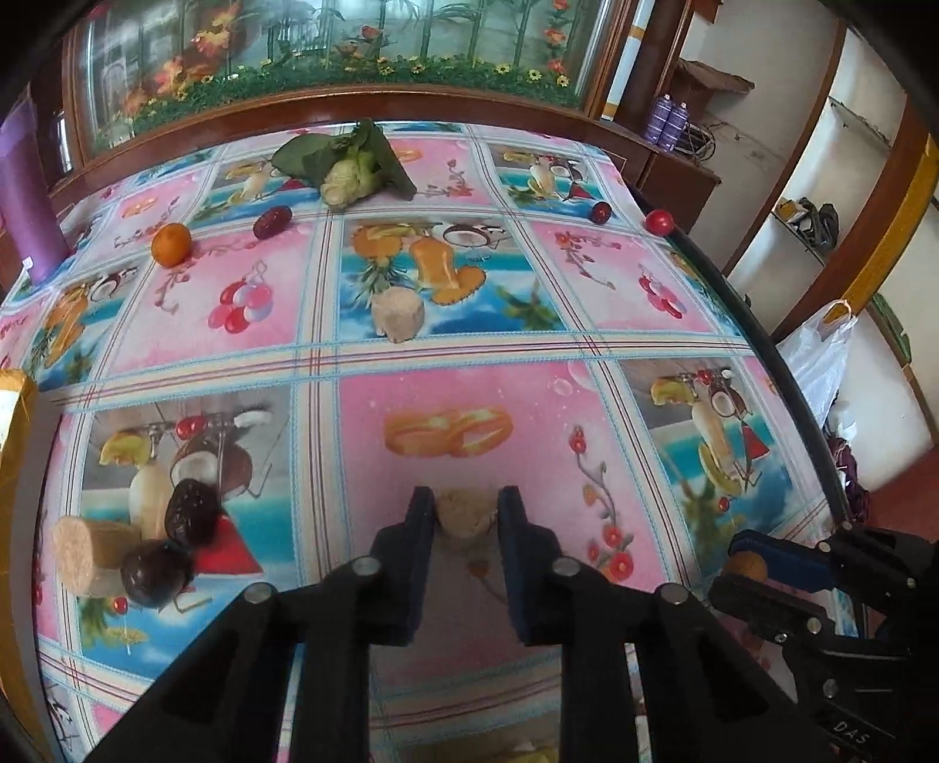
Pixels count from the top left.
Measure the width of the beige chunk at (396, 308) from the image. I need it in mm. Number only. 24
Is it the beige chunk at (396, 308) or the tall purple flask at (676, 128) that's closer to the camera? beige chunk
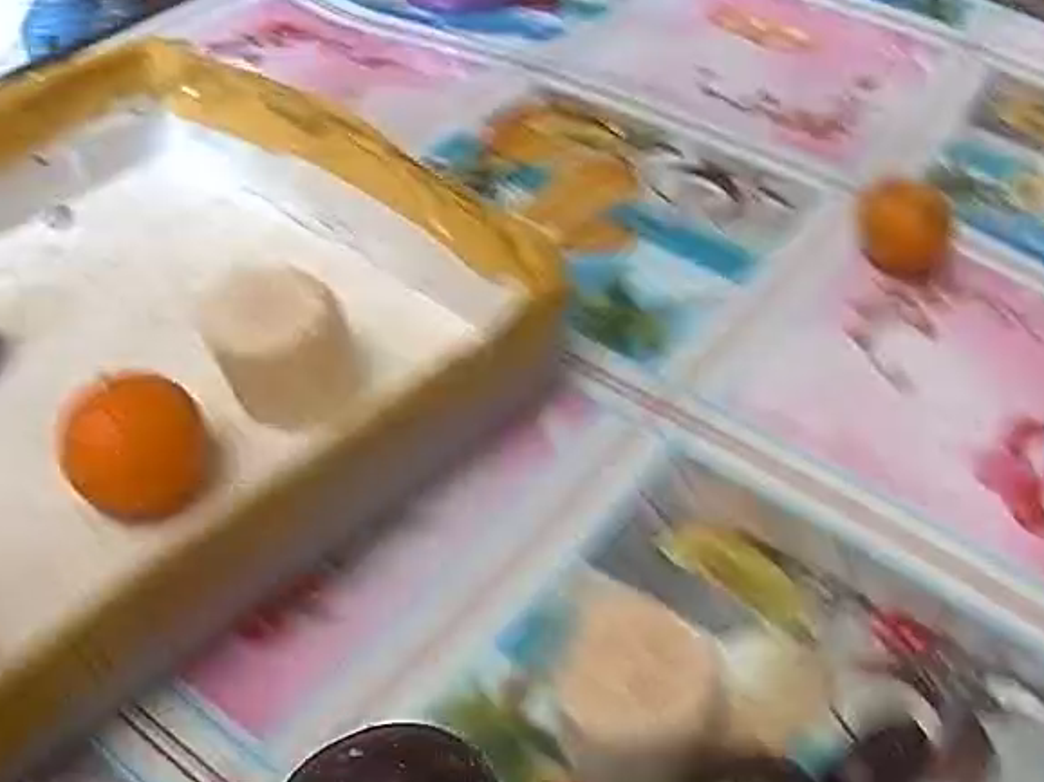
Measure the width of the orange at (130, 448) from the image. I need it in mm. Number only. 35
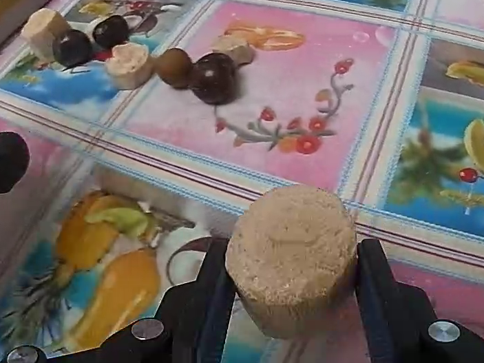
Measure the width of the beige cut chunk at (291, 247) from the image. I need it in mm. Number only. 32
